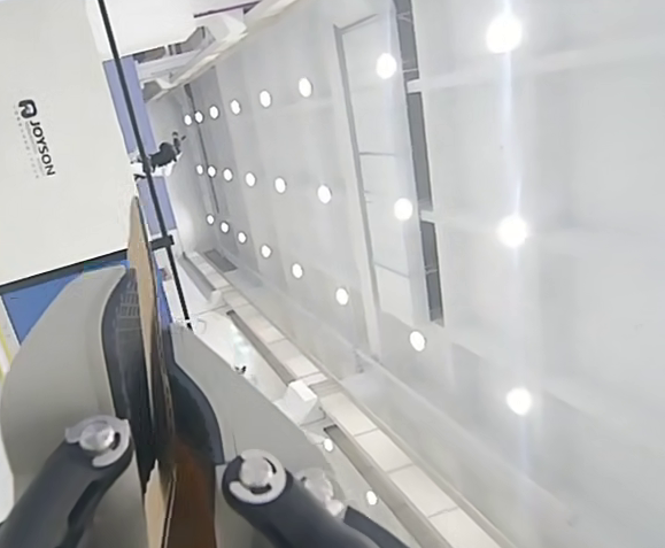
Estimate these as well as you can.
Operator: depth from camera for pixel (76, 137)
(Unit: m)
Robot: 2.765 metres from the camera.
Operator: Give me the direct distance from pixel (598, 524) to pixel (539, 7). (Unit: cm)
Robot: Roughly 420.5 centimetres.
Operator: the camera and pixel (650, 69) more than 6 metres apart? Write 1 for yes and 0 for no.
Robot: 0
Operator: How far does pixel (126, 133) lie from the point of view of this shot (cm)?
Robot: Pixel (126, 133) sits about 296.9 centimetres away.
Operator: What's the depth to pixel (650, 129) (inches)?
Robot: Maybe 164.8 inches.
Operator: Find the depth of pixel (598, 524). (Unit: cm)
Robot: Estimated at 508.6 centimetres.
